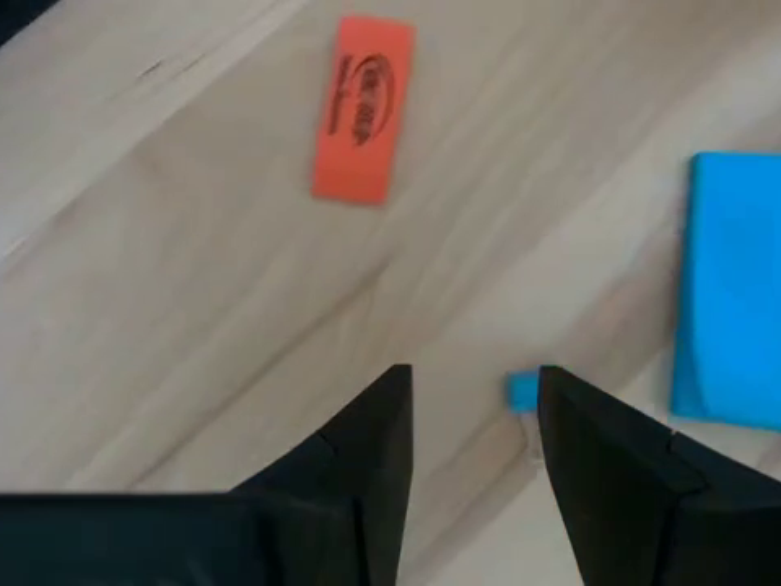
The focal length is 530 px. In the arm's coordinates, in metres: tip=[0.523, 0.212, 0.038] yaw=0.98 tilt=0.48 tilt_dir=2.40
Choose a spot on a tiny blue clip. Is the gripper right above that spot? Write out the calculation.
Tiny blue clip: at (523, 391)
Going straight down, the gripper lands at: (451, 378)
Offset right in the image ≈ 0.019 m
Offset up in the image ≈ -0.003 m
Image right, in the arm's axes = (cos(yaw), sin(yaw)) = (cos(0.98), sin(0.98)) = (0.557, 0.830)
Image up, in the arm's axes = (-sin(yaw), cos(yaw)) = (-0.830, 0.557)
Move = offset right × image right + offset up × image up = 0.019 × (0.557, 0.830) + (-0.003) × (-0.830, 0.557) = (0.013, 0.014) m
Goal = tip + move = (0.523, 0.212) + (0.013, 0.014) = (0.536, 0.226) m
Length of the move = √(0.013² + 0.014²) = 0.019 m
Lined up (within 0.02 m)? 0.019 < 0.02, so yes
